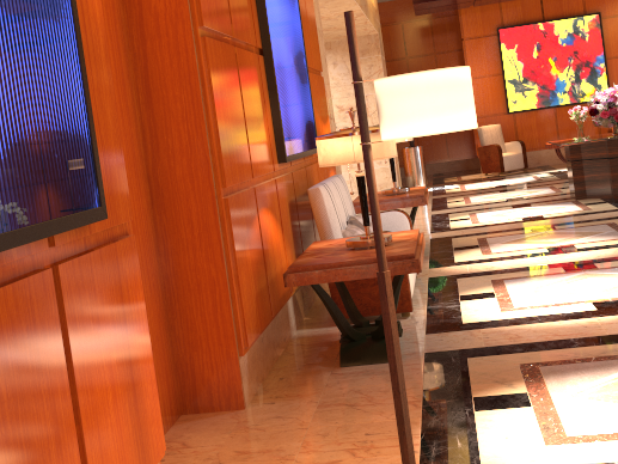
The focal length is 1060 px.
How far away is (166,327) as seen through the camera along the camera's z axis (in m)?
5.19

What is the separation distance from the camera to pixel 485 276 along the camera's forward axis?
27.6ft

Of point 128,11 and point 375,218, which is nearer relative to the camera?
point 375,218

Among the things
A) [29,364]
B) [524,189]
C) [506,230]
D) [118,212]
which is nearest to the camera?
[29,364]

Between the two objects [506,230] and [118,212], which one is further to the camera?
[506,230]

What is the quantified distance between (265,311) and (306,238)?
207 cm

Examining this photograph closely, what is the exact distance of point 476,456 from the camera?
410 cm

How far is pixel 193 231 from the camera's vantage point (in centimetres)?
517

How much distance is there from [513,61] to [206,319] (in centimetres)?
1730

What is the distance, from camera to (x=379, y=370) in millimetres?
5707

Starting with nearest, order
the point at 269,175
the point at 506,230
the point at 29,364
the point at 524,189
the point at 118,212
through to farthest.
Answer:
1. the point at 29,364
2. the point at 118,212
3. the point at 269,175
4. the point at 506,230
5. the point at 524,189

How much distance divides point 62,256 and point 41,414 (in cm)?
51

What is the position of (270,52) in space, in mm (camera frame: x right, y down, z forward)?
(-250, -1174, 6876)

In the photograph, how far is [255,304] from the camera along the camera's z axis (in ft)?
18.3

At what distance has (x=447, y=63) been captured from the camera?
23.8 metres

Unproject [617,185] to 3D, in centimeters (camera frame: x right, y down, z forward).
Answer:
(373, -56, 1313)

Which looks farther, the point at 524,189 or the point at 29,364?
the point at 524,189

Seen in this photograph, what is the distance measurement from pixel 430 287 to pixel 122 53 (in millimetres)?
3925

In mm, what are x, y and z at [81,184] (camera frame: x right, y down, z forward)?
(-640, -133, 2948)

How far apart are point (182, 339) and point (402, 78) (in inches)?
95.9

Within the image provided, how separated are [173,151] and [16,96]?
259cm

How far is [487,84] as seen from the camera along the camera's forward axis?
21611 millimetres

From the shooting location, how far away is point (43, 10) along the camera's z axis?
9.20 feet
